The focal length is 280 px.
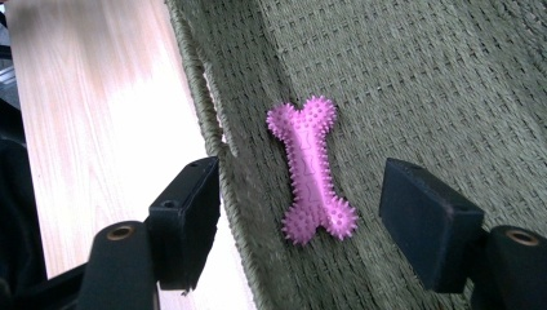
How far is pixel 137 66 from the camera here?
31.0 cm

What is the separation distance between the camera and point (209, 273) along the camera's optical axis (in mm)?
247

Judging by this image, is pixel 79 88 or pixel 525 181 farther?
pixel 79 88

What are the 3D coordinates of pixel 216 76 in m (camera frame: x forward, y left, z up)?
(0.219, 0.044, 0.061)

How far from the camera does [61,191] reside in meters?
0.29

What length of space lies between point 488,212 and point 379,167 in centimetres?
8.5

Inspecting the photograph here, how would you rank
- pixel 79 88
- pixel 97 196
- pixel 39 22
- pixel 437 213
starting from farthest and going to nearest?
pixel 39 22, pixel 79 88, pixel 97 196, pixel 437 213

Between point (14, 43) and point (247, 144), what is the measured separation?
1.149ft

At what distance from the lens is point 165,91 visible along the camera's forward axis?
0.30 meters

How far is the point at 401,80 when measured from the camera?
0.814ft

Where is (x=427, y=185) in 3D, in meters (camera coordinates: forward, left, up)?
(0.078, -0.043, -0.009)

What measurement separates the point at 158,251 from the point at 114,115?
28.1 cm

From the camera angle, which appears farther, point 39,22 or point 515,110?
point 39,22

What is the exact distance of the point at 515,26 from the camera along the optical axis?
0.24 metres

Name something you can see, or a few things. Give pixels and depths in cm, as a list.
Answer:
- pink spiky bone-shaped toy (312,172): 21.8 cm
- basket floor (418,84): 24.4 cm

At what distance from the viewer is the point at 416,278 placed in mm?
213

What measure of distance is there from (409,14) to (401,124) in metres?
0.11

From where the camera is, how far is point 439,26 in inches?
9.92
